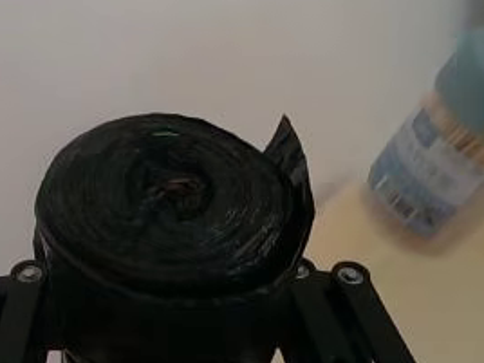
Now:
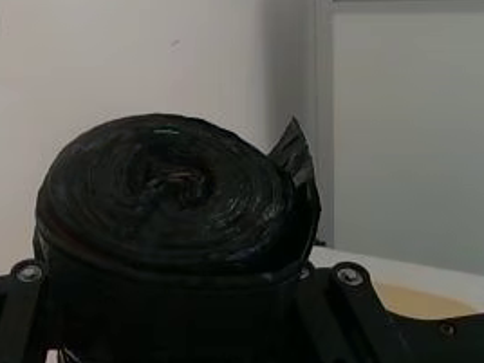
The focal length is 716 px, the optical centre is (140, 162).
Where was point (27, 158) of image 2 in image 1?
[261, 42]
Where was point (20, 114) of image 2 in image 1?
[260, 1]
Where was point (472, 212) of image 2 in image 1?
out of view
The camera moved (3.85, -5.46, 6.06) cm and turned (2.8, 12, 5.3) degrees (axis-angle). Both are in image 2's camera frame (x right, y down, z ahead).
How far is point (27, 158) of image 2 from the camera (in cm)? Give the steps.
Match in image 1: (261, 42)
Lens distortion: small
Without the rotation = (261, 42) rotated by (-2.8, -12, -5.3) degrees = (100, 75)
Parallax in y = 75 − 158 = -83 px
Pixels from centre = 75 − 162 = -87 px
Depth = (focal length × move down − pixels from centre × move ahead) ÷ parallax = (716 × (-5.46) − (-87) × 6.06) ÷ (-83) = (-3909.36 − (-527.22)) ÷ (-83) = -3382.14 ÷ (-83) = 40.7 cm
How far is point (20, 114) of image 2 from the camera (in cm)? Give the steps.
Match in image 1: (260, 1)
Lens distortion: small
Without the rotation = (260, 1) rotated by (-2.8, -12, -5.3) degrees = (95, 36)
Parallax in y = 36 − 114 = -78 px
Pixels from centre = 36 − 162 = -126 px
Depth = (focal length × move down − pixels from centre × move ahead) ÷ parallax = (716 × (-5.46) − (-126) × 6.06) ÷ (-78) = (-3909.36 − (-763.56)) ÷ (-78) = -3145.8 ÷ (-78) = 40.3 cm
